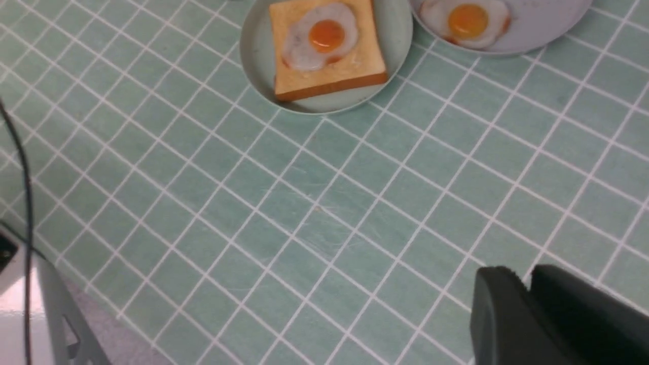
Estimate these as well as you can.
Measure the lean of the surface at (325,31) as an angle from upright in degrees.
89

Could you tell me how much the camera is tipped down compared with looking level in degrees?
67

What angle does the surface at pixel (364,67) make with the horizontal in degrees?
3

